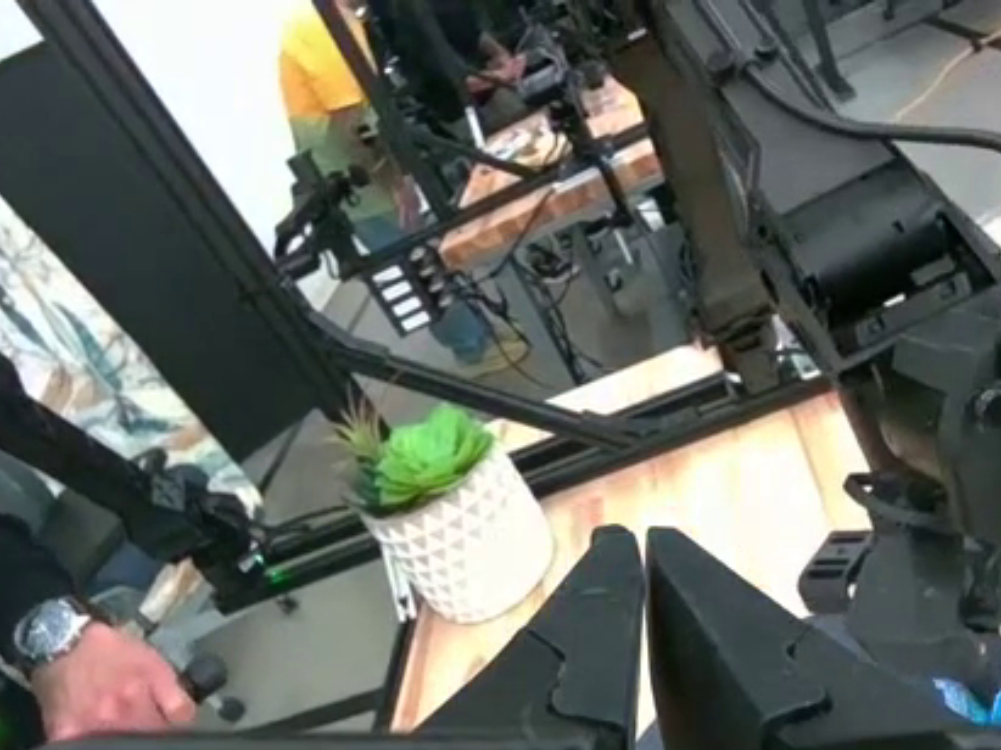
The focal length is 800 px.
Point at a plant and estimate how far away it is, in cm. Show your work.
Pixel: (415, 463)
Edge pixels: (349, 466), (494, 442)
Span in pixels = √((494 − 349)² + (466 − 442)²) = 147 px
True span ≈ 12.1 cm
Distance from the camera = focal length × true span ÷ span in pixels = 800 × 12.1 ÷ 147 = 65.9 cm
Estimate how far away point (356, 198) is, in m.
1.933
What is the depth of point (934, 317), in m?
0.292
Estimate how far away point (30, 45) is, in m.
2.782
